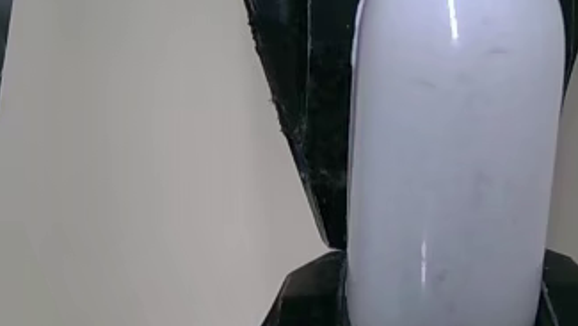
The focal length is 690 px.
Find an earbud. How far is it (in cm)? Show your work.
Position in the image: (461, 36)
Endpoints: (351, 168), (552, 176)
Size in pixels = sqrt((552 - 351)**2 + (176 - 168)**2) = 201 px
Real size ~ 2.1 cm
Distance = focal length * real size / size in pixels = 690 * 2.1 / 201 = 7.2 cm
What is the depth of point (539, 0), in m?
0.07
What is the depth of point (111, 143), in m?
0.17
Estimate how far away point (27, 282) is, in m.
0.16
